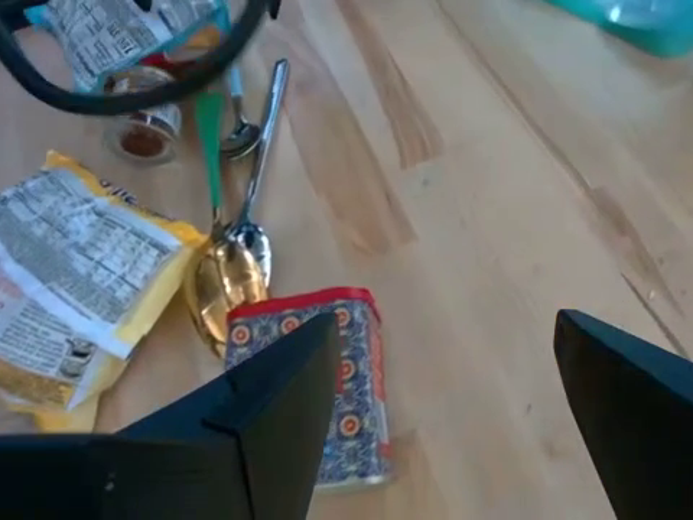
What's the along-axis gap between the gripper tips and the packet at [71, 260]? 0.122 meters more.
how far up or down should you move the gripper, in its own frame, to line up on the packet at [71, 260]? It's 0.028 meters down in the gripper's frame.
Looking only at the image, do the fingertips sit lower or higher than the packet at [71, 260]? In the image, the fingertips appear lower than the packet at [71, 260].
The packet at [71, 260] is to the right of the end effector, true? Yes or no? no
